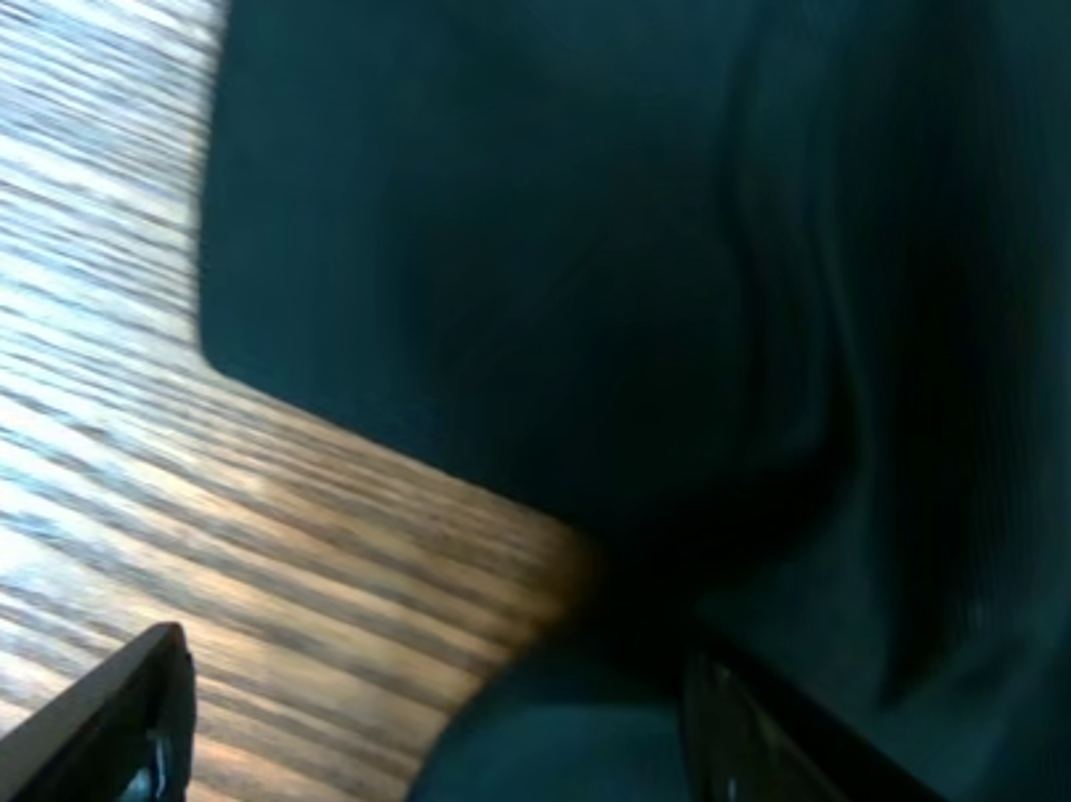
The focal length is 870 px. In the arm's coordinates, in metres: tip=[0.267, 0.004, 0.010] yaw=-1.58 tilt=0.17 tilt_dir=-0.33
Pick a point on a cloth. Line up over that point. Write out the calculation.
Cloth: pixel (748, 189)
Going straight down, the gripper lands at: (428, 551)
Offset right in the image ≈ 0.040 m
Offset up in the image ≈ 0.050 m
Image right, in the arm's axes = (cos(yaw), sin(yaw)) = (cos(-1.58), sin(-1.58)) = (-0.009, -1.000)
Image up, in the arm's axes = (-sin(yaw), cos(yaw)) = (1.000, -0.009)
Move = offset right × image right + offset up × image up = 0.040 × (-0.009, -1.000) + 0.050 × (1.000, -0.009) = (0.050, -0.040) m
Goal = tip + move = (0.267, 0.004) + (0.050, -0.040) = (0.317, -0.036) m
Length of the move = √(0.050² + (-0.040)²) = 0.064 m
Lined up before moving (within 0.02 m)? 0.064 ≥ 0.02, so no
